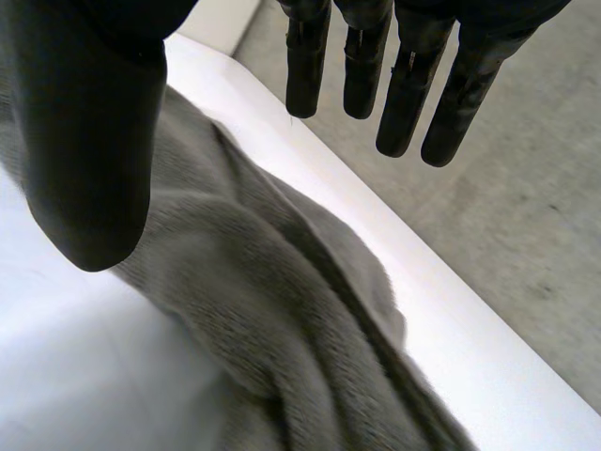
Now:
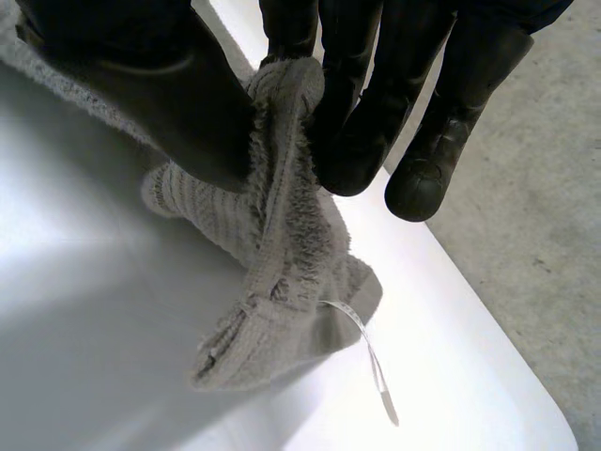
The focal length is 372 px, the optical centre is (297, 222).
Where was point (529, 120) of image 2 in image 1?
out of view
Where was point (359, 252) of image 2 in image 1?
[497, 444]
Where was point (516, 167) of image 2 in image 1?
out of view
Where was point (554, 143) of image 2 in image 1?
out of view
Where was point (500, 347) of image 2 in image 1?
out of view
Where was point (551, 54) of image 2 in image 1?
out of view
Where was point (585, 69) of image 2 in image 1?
out of view
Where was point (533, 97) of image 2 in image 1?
out of view
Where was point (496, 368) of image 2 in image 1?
out of view
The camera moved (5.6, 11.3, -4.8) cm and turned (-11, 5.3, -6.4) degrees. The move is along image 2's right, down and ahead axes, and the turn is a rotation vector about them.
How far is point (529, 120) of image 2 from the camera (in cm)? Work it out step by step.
In image 1: out of view, so can't triangulate
Depth ≈ 54.6 cm
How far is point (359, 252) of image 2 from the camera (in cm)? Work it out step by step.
In image 1: (497, 444)
Lens distortion: small
Corrected for the turn = (497, 444) rotated by (11, -5.3, 6.4) degrees = (421, 366)
Disparity in y = 366 − 252 = 114 px
Pixels from centre = 366 − 222 = 144 px
Depth = (focal length × move down − pixels from centre × move ahead) ÷ disparity = (372 × 11.3 − 144 × (-4.8)) ÷ 114 = (4203.6 − (-691.2)) ÷ 114 = 4894.8 ÷ 114 = 42.9 cm
